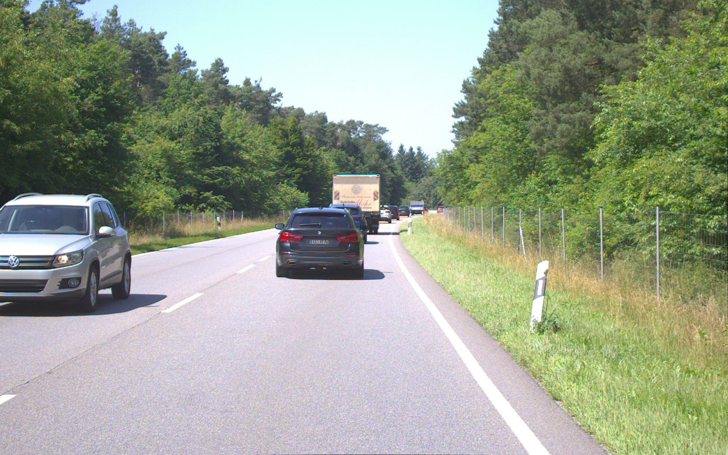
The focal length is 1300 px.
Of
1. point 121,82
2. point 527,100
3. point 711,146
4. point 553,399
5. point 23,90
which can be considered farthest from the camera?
point 527,100

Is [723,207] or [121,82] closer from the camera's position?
[723,207]

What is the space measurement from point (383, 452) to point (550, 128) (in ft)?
161

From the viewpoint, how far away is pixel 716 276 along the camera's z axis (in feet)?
80.1

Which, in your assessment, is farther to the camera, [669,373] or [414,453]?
[669,373]

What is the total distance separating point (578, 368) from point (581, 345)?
1.80 meters

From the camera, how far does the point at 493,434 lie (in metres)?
8.67

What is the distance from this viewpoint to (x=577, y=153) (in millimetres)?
59567

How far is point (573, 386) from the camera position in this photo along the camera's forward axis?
33.6ft

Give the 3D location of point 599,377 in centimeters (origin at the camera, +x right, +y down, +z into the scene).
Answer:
(193, 124, 1057)

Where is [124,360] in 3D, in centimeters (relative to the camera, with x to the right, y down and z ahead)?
(-230, 132, 1262)

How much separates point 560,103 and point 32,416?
48396 mm

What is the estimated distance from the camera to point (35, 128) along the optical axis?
40.8 metres

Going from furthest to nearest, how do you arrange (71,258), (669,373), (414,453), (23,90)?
1. (23,90)
2. (71,258)
3. (669,373)
4. (414,453)

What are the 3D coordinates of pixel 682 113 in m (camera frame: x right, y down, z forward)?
(7.54, -2.55, 30.50)

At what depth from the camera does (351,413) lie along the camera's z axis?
954 cm

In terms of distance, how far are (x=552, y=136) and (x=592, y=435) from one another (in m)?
48.7

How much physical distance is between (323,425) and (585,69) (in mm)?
48064

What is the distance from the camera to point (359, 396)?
10436 millimetres

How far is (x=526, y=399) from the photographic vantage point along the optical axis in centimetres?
1030

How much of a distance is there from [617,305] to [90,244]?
762 centimetres

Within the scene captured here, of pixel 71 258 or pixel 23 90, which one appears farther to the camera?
pixel 23 90

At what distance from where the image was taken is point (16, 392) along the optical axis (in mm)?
10419
